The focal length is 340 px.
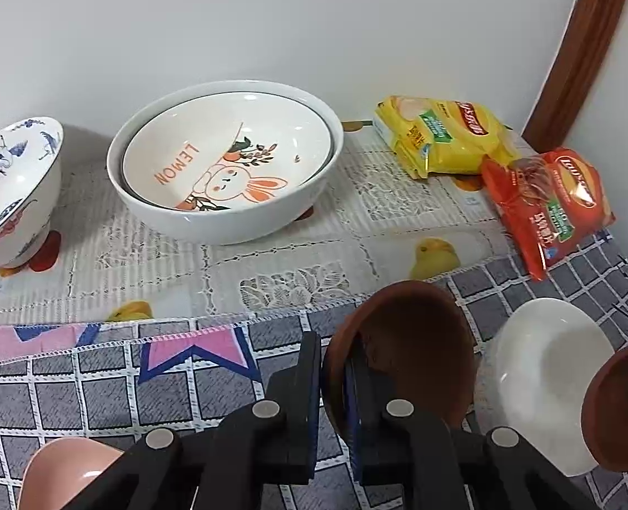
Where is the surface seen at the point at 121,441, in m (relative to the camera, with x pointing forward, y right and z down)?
(0.169, -0.123, 0.118)

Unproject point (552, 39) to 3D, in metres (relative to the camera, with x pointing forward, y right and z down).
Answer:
(0.368, 0.378, -0.350)

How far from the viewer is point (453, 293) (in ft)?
0.851

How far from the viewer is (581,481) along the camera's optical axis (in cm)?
15.6

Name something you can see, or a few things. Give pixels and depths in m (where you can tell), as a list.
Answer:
- small brown dish [410,353]: 0.136 m
- pale lace-patterned mat [279,270]
- plain white bowl [546,370]: 0.201 m
- pink dish [57,486]
- grey checked cloth [113,392]: 0.184 m
- larger white bowl [224,225]: 0.217 m

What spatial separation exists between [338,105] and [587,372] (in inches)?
15.01

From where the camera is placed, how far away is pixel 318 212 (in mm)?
305

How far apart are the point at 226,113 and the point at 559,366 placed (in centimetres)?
37.8

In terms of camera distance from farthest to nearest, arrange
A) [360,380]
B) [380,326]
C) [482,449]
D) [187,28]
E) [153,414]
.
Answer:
1. [187,28]
2. [153,414]
3. [380,326]
4. [360,380]
5. [482,449]

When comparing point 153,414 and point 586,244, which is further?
point 586,244

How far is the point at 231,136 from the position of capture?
0.332 metres

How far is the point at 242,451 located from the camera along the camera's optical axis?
60mm

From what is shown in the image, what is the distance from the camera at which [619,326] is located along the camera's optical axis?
0.786 ft

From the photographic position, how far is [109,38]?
240 mm

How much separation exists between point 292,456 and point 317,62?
14.87 inches

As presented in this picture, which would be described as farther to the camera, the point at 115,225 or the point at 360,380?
the point at 115,225

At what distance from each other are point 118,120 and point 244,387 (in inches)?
12.05

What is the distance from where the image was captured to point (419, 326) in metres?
0.134
